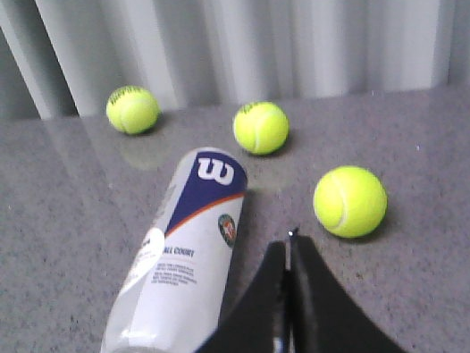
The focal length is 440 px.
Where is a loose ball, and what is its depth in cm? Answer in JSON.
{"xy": [350, 202], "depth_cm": 38.1}
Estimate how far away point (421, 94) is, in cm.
65.7
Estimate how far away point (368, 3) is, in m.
0.646
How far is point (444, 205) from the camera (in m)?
0.441
